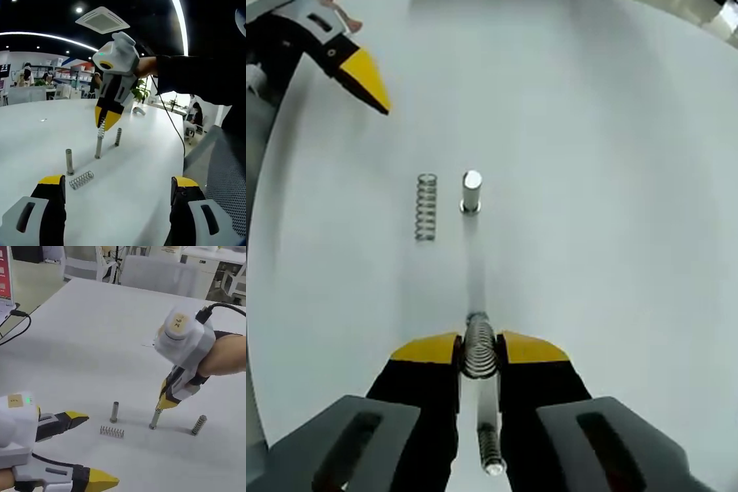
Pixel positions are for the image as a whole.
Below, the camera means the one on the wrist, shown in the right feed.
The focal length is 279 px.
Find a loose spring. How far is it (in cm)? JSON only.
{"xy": [427, 208], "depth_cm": 22.4}
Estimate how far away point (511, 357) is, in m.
0.087
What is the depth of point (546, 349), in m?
0.090
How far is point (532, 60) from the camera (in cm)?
27.5
